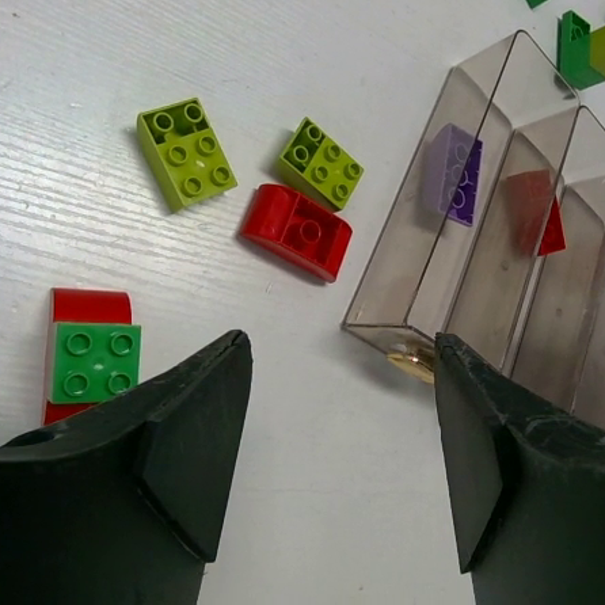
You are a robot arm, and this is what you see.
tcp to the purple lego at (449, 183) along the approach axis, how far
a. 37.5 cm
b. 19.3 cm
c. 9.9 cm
b
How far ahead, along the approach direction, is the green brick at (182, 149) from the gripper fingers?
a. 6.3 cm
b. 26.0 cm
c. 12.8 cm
c
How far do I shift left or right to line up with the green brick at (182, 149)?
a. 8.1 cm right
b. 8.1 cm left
b
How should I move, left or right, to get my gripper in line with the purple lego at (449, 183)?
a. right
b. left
a
